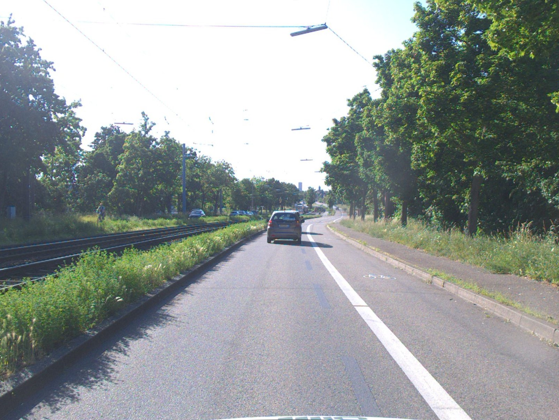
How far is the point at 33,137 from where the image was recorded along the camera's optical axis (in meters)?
31.0

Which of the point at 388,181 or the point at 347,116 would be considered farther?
the point at 347,116

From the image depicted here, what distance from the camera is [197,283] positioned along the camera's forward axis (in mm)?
11619

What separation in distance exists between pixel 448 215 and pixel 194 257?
28.3 meters

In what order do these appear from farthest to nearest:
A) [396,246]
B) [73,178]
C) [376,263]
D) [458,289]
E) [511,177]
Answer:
[73,178]
[511,177]
[396,246]
[376,263]
[458,289]

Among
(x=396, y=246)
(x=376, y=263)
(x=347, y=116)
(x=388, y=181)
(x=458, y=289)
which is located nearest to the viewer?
(x=458, y=289)

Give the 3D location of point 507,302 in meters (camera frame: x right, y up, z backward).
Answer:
(3.65, -1.41, -8.93)

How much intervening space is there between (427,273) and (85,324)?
9.42 metres

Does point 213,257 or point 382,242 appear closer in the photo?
point 213,257

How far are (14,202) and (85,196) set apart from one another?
16860mm

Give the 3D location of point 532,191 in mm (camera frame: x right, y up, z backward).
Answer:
(11531, 780, -25396)

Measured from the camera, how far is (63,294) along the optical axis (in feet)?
20.1

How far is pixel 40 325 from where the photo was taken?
5465mm

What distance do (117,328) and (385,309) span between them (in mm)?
4194

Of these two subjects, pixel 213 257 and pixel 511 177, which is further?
pixel 511 177

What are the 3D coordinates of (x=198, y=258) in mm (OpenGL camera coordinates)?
(-2065, -1188, -14539)

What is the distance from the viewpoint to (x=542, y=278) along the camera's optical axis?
11.9m

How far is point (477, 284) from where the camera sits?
35.0 ft

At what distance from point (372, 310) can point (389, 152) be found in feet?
73.2

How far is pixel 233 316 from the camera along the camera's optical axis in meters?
8.09

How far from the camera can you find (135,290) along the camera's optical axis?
878cm

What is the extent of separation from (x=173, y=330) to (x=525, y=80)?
1439 centimetres

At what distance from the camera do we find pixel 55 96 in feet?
109
